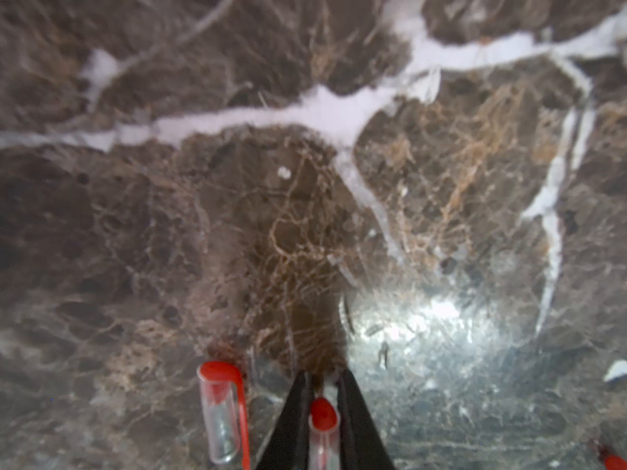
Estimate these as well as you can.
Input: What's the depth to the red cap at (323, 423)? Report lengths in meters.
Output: ~0.08 meters
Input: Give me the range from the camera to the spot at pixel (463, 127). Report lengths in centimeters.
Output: ~7 centimeters
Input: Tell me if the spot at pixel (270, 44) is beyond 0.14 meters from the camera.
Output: no
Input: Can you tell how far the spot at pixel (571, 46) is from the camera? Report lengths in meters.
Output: ~0.07 meters
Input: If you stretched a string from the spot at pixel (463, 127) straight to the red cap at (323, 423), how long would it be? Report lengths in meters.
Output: ~0.09 meters
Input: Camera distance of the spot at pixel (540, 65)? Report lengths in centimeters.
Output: ~7 centimeters
